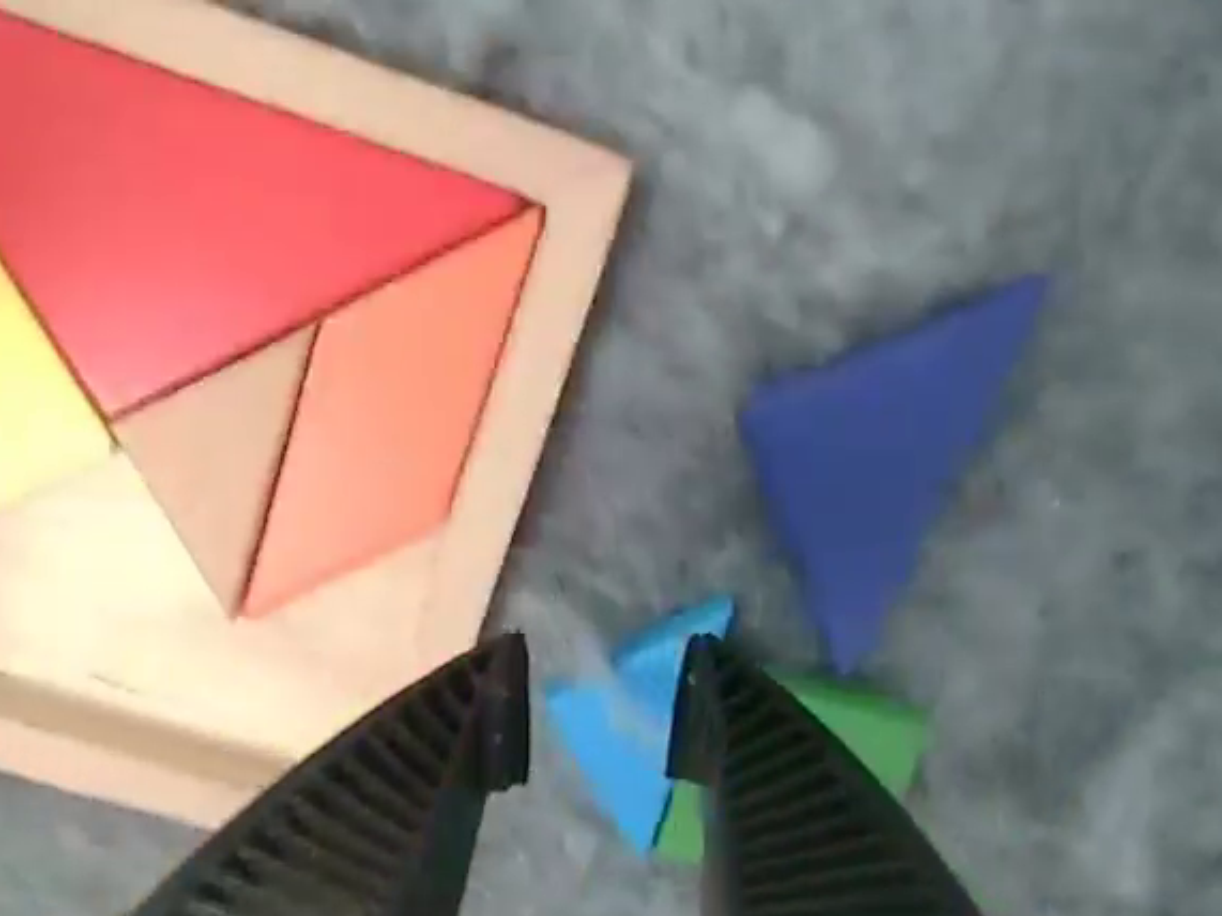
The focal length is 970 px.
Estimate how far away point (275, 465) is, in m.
0.145
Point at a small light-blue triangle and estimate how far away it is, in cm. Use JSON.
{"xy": [611, 726], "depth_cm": 15.6}
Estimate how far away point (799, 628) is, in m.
0.159
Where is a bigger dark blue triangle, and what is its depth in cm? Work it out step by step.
Position in the image: (859, 444)
Opposite edges: (766, 384), (952, 480)
Apparent span = sqrt((952 - 766)^2 + (480 - 384)^2) = 209 px
Real span: about 3.1 cm
Depth = focal length * real span / apparent span = 970 * 3.1 / 209 = 14.4 cm
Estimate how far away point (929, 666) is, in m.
0.161
